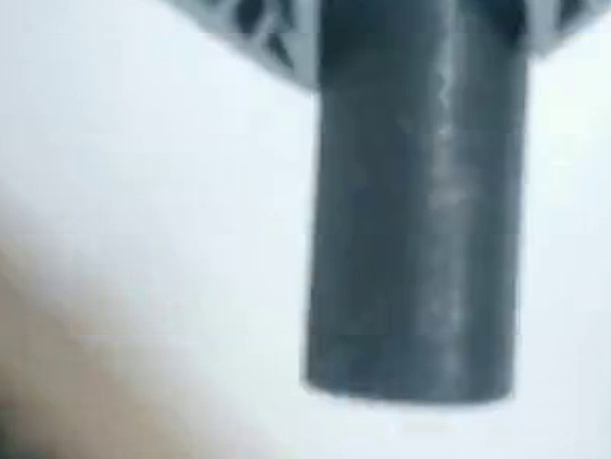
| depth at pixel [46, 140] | 337 millimeters |
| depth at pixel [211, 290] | 326 millimeters |
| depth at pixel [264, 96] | 337 millimeters |
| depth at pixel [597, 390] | 317 millimeters |
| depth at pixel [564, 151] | 329 millimeters |
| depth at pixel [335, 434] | 317 millimeters |
